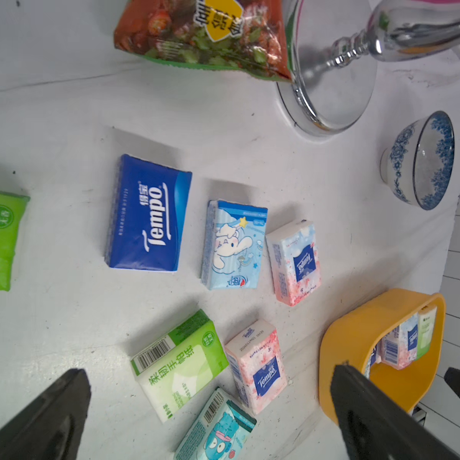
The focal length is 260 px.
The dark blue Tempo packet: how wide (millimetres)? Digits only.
51
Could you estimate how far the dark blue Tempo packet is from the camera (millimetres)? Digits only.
181
